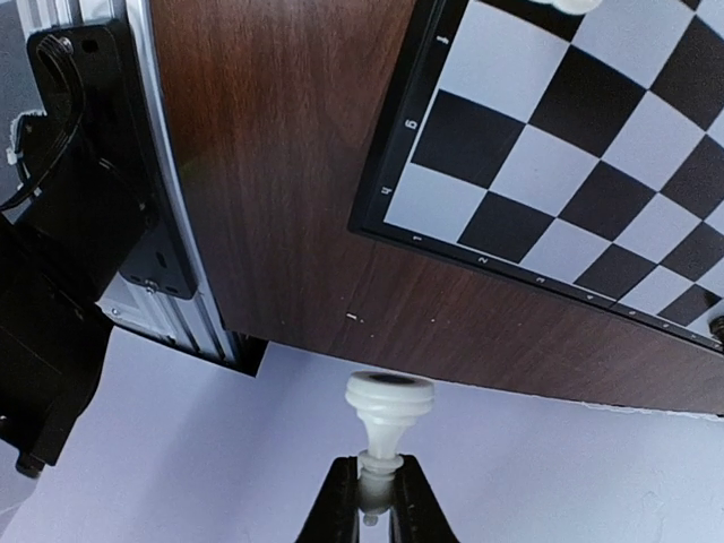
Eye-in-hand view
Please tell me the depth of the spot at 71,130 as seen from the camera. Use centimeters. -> 16.0 centimeters.
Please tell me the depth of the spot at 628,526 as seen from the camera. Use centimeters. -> 27.5 centimeters.
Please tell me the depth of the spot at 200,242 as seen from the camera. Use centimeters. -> 22.3 centimeters.
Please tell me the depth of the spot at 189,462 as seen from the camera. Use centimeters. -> 29.3 centimeters.
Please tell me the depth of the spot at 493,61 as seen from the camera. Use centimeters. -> 10.1 centimeters.
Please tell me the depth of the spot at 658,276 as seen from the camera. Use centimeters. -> 15.0 centimeters.
